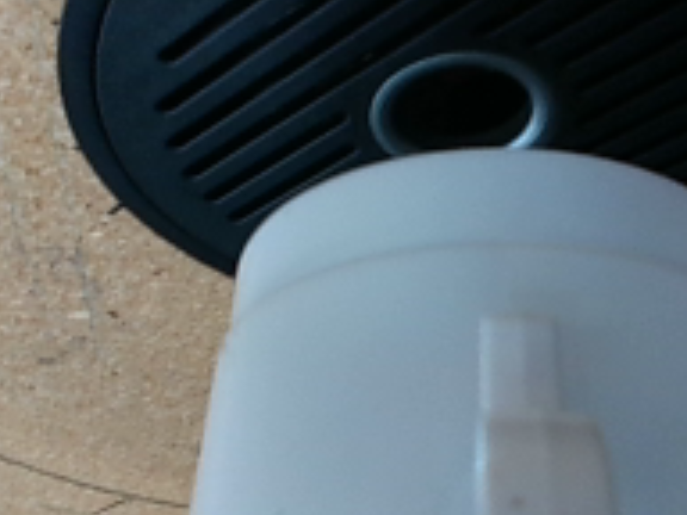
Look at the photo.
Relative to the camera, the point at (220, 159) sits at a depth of 18 centimeters.
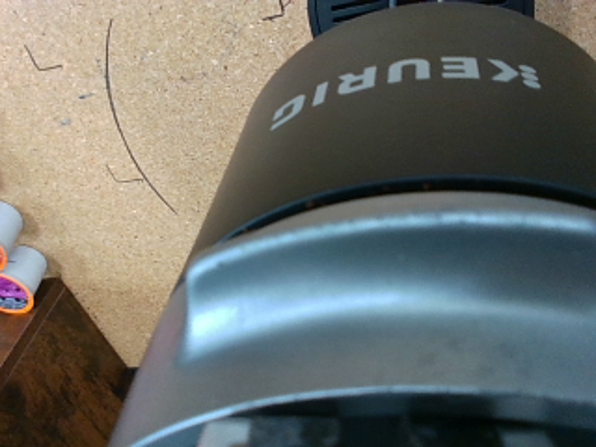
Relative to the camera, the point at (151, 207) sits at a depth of 47 centimeters.
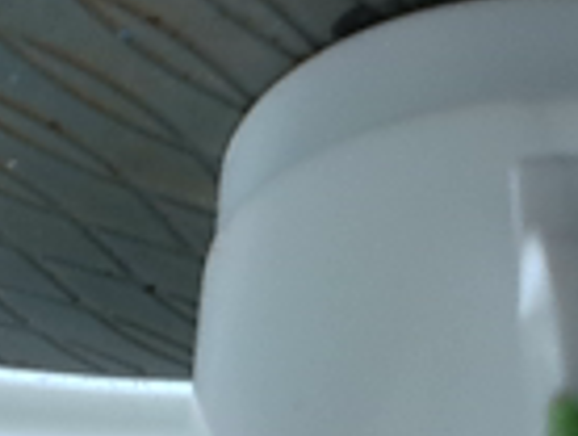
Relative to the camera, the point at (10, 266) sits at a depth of 16 centimeters.
